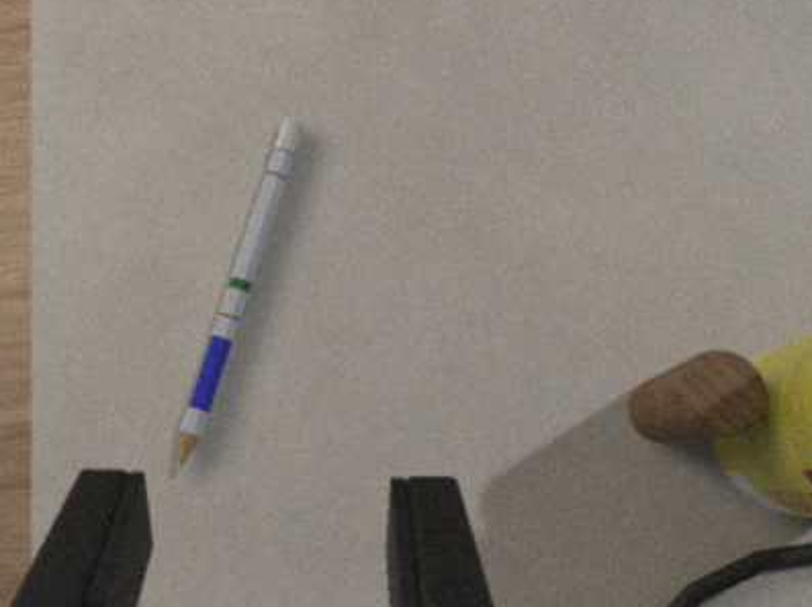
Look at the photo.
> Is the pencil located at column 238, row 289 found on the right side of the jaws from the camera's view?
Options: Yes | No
No
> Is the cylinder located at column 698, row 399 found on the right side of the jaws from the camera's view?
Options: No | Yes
Yes
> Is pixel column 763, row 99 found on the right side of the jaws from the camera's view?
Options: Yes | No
Yes
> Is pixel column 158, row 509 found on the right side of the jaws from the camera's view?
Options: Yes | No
No
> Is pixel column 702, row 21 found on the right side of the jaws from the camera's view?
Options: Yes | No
Yes
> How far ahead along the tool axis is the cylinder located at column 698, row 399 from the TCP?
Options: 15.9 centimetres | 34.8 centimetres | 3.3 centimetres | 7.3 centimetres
7.3 centimetres
